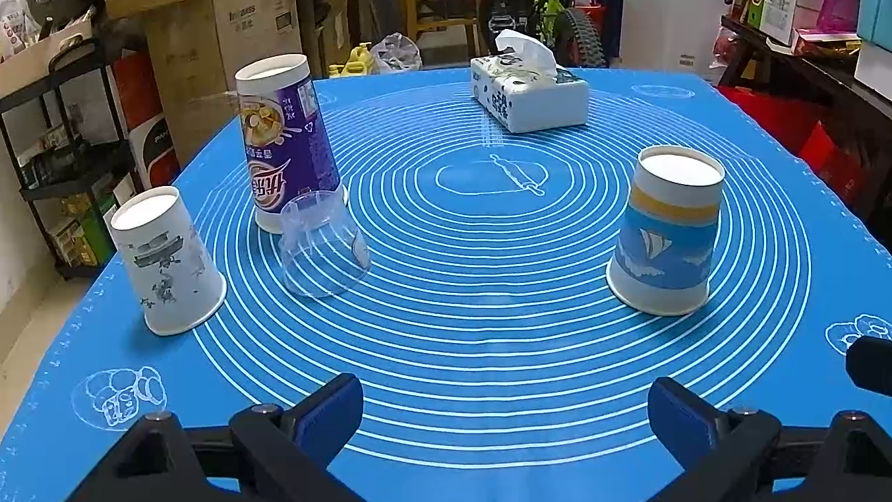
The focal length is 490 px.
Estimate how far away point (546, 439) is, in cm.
22.1
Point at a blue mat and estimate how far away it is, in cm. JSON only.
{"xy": [507, 361], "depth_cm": 25.9}
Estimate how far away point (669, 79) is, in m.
0.667
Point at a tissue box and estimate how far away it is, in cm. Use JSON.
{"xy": [529, 91], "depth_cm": 46.3}
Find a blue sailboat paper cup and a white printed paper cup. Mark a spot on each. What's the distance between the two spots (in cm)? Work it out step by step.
Blue sailboat paper cup: pixel (666, 228), depth ≈ 25.7 cm
White printed paper cup: pixel (168, 262), depth ≈ 24.5 cm
Gap in the image plane ≈ 29.0 cm
Depth gap = 25.7 - 24.5 = 1.2 cm
Distance = sqrt(gap in the image plane^2 + depth gap^2) = sqrt(29.0^2 + 1.2^2) = 29.0 cm
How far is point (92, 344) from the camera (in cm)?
25.0
